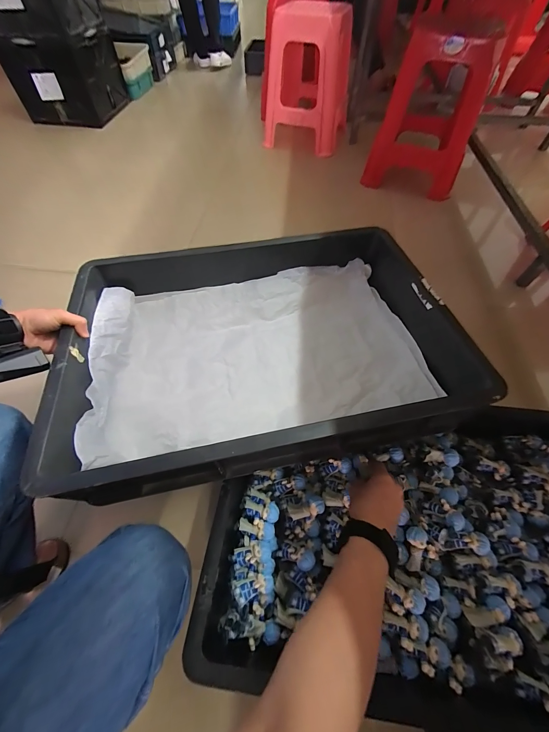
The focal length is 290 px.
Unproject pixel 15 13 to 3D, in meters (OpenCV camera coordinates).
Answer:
(-1.151, -1.568, 1.286)

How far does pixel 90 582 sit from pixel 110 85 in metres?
2.403

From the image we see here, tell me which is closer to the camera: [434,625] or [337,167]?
[434,625]

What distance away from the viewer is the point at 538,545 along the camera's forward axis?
43.4cm

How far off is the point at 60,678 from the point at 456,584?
470mm

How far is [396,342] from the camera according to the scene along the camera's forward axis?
1.830 ft

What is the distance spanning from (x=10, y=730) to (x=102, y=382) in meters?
0.384

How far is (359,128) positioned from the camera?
1.475 m

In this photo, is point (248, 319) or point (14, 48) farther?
point (14, 48)

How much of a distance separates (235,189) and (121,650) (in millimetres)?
1909

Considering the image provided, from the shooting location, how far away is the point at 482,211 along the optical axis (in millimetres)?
2012

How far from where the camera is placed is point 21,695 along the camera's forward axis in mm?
244

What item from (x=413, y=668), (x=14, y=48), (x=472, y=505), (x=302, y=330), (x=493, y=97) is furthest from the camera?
(x=493, y=97)

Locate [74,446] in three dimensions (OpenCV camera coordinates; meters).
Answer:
(-0.262, 0.106, 0.380)

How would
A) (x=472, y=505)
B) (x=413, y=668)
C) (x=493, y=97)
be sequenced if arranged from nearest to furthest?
1. (x=413, y=668)
2. (x=472, y=505)
3. (x=493, y=97)

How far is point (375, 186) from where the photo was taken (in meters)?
1.332

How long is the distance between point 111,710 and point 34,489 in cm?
21.8

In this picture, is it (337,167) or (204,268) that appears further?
(337,167)

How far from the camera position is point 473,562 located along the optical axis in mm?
413

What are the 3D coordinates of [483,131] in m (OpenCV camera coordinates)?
(1.307, -1.467, 1.814)

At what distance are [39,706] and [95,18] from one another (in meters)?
2.708

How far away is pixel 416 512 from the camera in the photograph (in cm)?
46.2

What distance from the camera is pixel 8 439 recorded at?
0.401m
